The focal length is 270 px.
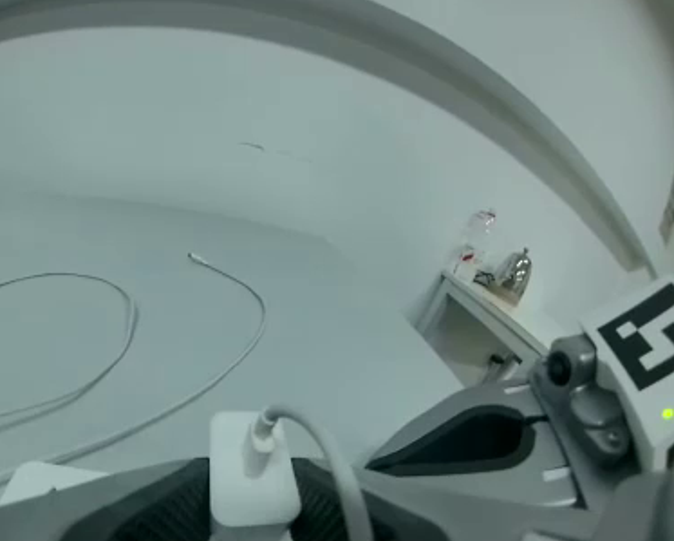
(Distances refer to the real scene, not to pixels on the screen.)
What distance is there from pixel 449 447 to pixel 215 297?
1.017 feet

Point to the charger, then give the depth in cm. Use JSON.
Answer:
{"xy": [255, 458], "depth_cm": 7.6}

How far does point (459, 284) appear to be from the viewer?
1.144 meters

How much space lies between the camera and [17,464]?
58 millimetres

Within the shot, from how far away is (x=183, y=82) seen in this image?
0.745 metres

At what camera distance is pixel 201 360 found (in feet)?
0.706

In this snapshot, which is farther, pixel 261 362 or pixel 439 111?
pixel 439 111

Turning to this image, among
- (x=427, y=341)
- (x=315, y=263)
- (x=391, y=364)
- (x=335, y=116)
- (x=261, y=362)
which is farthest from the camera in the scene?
(x=427, y=341)

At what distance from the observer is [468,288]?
1097 millimetres

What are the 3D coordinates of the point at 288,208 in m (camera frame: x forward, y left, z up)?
(0.982, 0.167, 0.223)

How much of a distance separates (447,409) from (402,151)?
1.030 meters

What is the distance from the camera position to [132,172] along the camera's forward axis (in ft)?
2.538

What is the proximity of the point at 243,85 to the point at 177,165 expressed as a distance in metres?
0.341

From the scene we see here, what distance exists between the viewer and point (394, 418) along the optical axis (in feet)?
0.814

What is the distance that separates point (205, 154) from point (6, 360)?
886 mm

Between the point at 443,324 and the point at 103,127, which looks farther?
the point at 443,324

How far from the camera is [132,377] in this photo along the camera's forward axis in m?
0.162

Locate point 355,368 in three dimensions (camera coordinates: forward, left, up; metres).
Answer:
(0.304, -0.024, -0.109)
